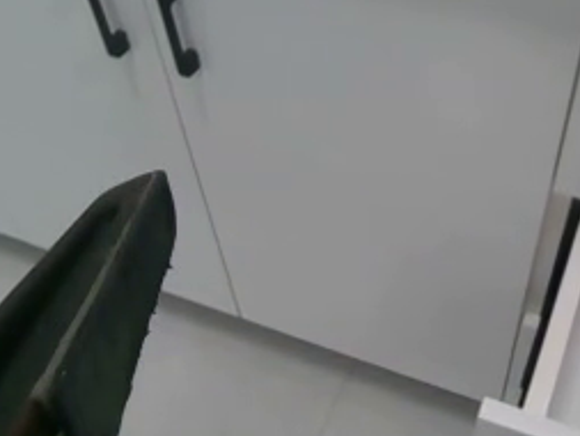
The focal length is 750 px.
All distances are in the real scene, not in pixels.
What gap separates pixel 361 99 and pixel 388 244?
18.6cm

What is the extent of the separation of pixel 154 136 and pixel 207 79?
5.32 inches

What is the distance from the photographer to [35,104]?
2.907 ft

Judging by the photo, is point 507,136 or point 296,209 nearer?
point 507,136

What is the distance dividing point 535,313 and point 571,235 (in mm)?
112

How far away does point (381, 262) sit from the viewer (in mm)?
795

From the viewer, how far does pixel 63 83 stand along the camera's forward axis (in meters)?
0.829

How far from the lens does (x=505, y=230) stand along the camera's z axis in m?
0.668

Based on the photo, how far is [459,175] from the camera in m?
0.643

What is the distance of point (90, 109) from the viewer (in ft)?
2.760

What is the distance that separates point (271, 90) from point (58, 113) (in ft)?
1.021

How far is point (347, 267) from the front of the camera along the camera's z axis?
2.733 ft

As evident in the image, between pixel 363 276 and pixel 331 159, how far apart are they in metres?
0.174

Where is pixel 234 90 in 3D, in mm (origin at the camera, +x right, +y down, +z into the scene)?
(-49, -117, 704)

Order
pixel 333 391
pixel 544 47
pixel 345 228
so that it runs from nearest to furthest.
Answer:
pixel 544 47 → pixel 345 228 → pixel 333 391

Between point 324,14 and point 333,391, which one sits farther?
point 333,391

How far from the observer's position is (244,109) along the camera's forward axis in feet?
2.356

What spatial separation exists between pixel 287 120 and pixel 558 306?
0.295 metres

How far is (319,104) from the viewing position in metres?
0.663

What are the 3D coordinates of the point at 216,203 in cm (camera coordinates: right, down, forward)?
(-8.0, -1.6, 86.1)

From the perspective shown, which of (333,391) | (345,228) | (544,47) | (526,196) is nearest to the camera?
(544,47)

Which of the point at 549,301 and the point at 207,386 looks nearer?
the point at 549,301

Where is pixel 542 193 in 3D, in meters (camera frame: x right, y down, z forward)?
(0.213, -0.020, 0.612)
